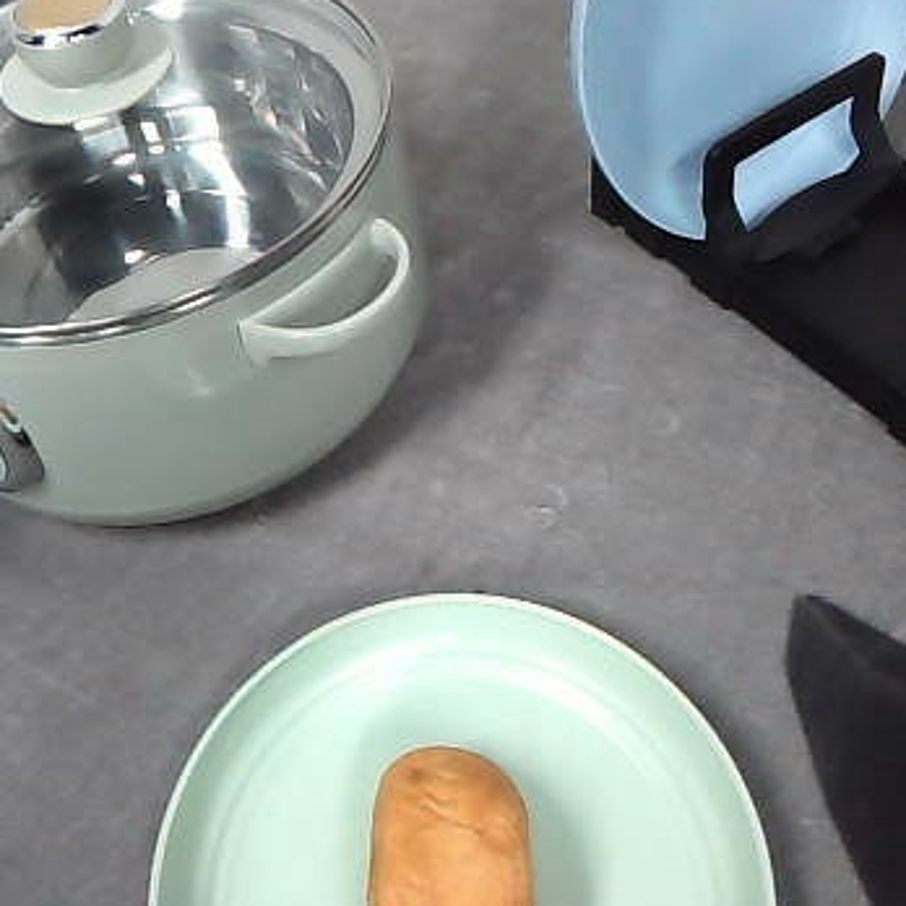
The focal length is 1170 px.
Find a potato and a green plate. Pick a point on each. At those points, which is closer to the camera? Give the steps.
Potato: pixel (451, 868), depth ≈ 35.3 cm
Green plate: pixel (285, 831), depth ≈ 41.2 cm
Depths: 35.3 < 41.2
Closer to the camera: potato
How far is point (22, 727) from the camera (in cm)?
46.2
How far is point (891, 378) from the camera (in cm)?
48.4
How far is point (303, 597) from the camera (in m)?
0.48
